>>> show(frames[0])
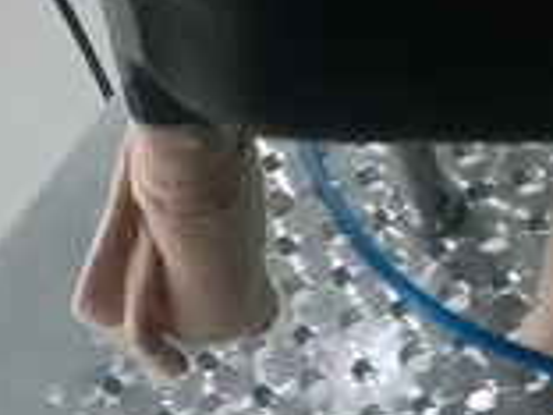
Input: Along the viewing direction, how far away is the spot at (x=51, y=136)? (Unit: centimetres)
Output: The depth is 123.4cm.
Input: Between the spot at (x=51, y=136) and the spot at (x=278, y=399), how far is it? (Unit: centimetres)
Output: roughly 98.6cm
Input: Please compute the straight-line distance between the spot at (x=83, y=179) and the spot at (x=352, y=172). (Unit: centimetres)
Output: Roughly 8.6cm in a straight line.
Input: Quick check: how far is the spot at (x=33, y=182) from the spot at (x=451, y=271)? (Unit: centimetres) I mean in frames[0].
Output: It comes to 97.8cm.
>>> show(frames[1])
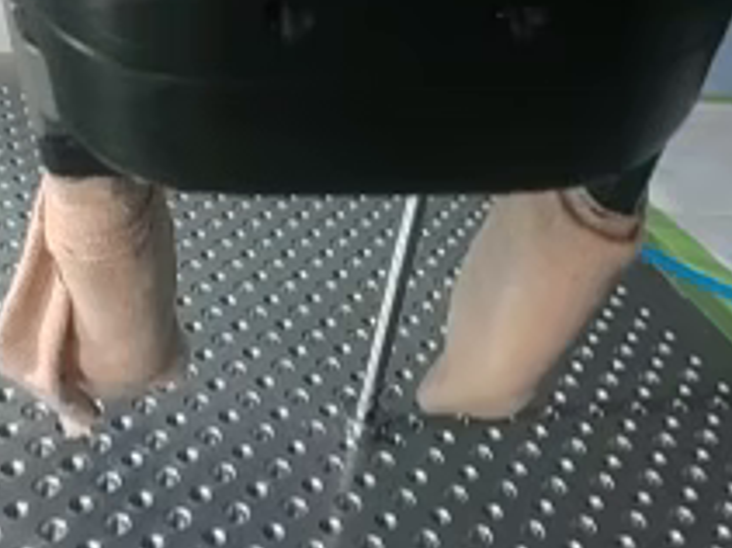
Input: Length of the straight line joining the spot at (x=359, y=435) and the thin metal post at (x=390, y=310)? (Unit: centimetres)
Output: Approximately 5.3cm.
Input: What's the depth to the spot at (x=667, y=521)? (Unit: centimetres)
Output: Close to 38.6cm.
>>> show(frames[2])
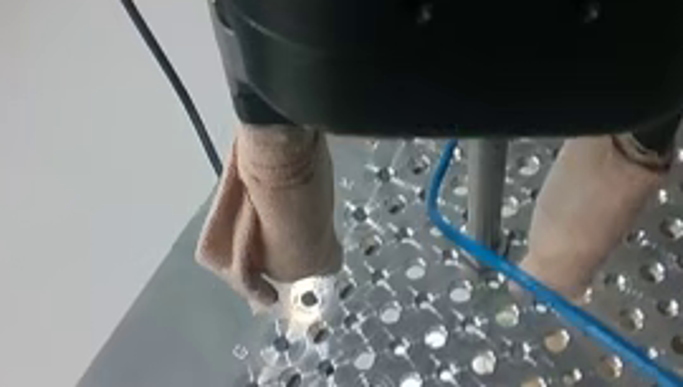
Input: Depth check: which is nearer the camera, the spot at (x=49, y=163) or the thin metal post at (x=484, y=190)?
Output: The thin metal post at (x=484, y=190) is nearer.
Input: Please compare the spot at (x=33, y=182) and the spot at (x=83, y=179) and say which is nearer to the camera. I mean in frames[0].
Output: That's the spot at (x=83, y=179).
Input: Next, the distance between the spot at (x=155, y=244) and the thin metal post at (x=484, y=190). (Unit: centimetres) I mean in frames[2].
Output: I'd say 91.5cm.
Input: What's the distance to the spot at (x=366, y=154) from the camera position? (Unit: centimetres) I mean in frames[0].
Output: It's about 31.4cm away.
